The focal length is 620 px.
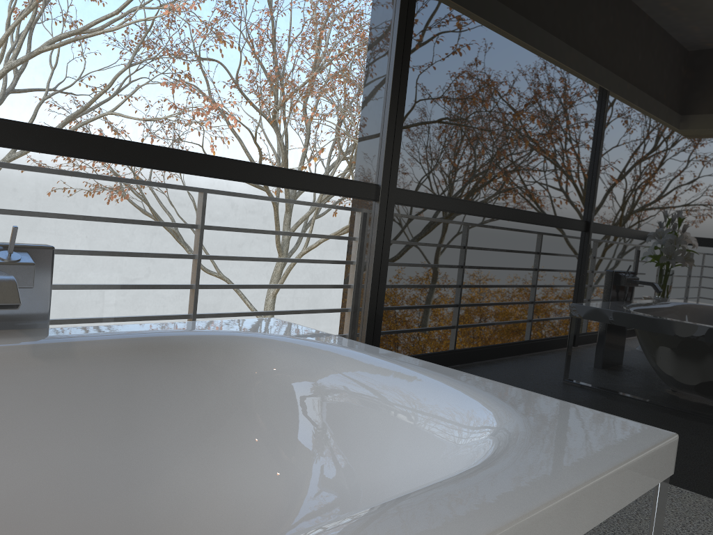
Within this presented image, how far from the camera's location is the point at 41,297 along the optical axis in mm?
1650

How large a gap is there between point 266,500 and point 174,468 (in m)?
0.25

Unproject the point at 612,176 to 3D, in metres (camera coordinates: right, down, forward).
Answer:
(1.05, -0.35, 2.53)

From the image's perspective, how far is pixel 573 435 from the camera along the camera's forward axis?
1.17 m

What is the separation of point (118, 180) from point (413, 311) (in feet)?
10.9

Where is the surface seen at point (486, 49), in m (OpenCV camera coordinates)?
(0.62, -1.02, 2.96)

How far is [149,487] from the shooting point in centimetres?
153

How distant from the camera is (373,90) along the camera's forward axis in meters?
7.56

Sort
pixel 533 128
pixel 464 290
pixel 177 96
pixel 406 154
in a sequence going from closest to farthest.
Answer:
pixel 533 128, pixel 464 290, pixel 406 154, pixel 177 96

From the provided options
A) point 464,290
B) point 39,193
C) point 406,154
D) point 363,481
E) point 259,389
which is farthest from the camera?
point 39,193

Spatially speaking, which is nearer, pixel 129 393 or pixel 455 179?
pixel 129 393

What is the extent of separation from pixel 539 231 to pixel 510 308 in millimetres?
374

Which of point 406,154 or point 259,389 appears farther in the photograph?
point 406,154

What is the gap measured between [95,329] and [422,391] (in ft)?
2.92

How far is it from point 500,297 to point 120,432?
1.85 metres

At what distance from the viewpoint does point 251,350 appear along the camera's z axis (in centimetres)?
177

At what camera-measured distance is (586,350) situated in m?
2.58

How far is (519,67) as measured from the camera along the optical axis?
283 centimetres

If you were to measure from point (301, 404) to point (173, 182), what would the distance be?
281 centimetres

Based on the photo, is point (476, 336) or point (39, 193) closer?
point (476, 336)

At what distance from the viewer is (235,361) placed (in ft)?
5.73

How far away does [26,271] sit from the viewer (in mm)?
1556

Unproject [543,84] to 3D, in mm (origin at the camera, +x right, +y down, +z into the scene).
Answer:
(833, -787, 2750)
